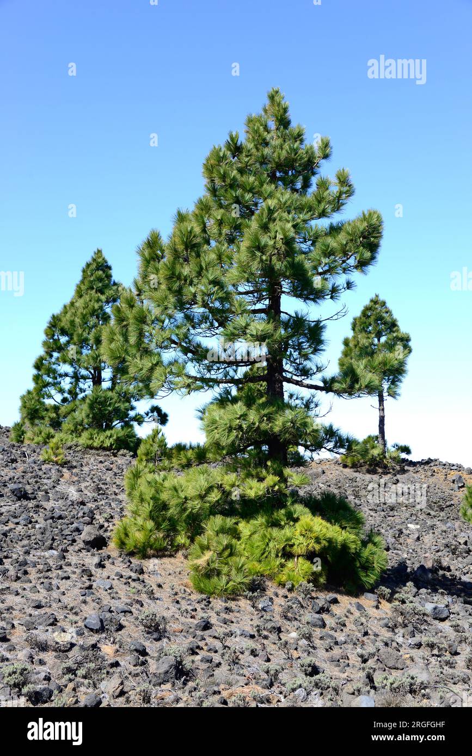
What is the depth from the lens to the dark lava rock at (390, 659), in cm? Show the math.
Opposite edges: (379, 660), (404, 660)
Real size parallel to the image plane: about 32.7 cm
Apparent size = 404 - 379 = 25 px
Focal length: about 550 px
Distance = focal length * real size / apparent size = 550 * 32.7 / 25 = 719.4 cm
